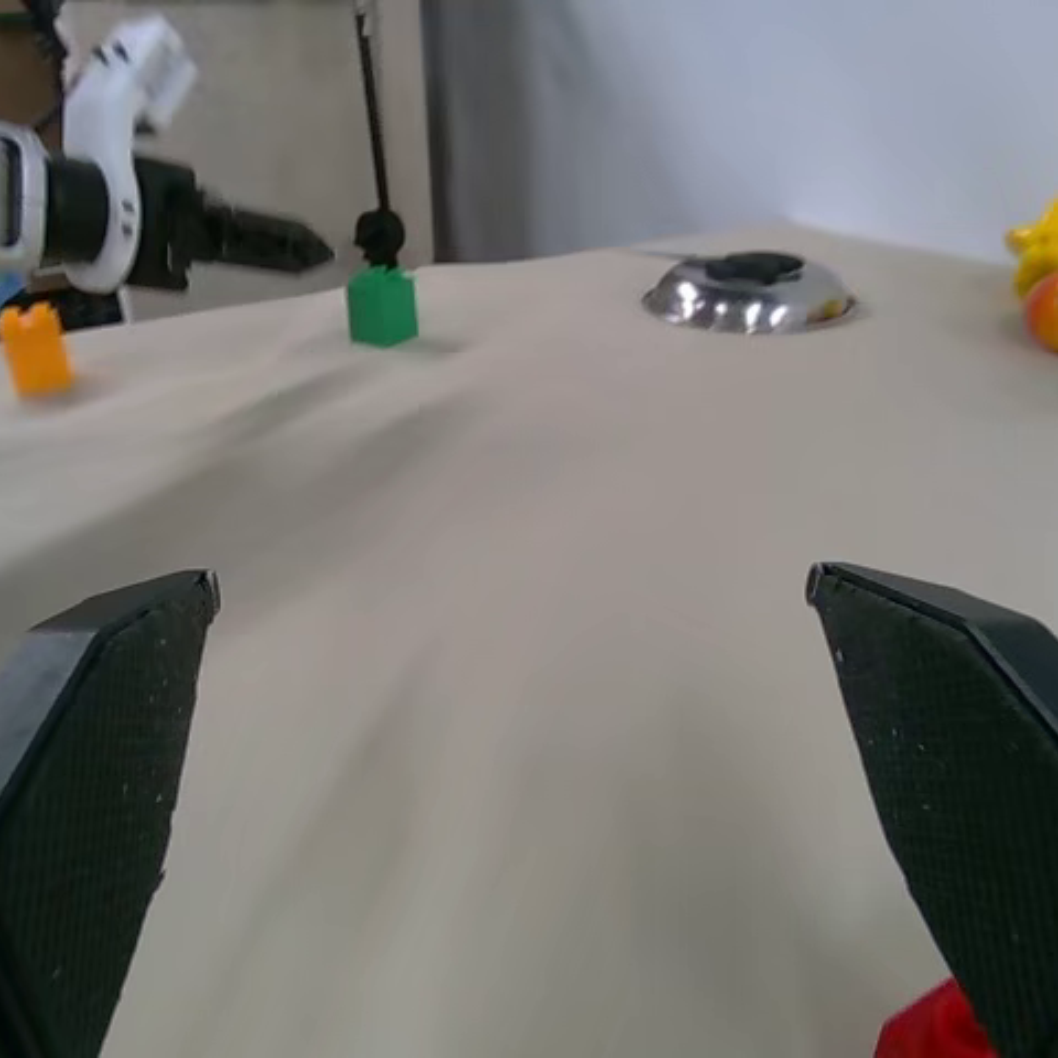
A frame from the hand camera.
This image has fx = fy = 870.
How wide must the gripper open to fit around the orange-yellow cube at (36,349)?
~3.5cm.
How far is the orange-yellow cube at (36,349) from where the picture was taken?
~48.6cm.
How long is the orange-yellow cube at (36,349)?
~5.4cm.
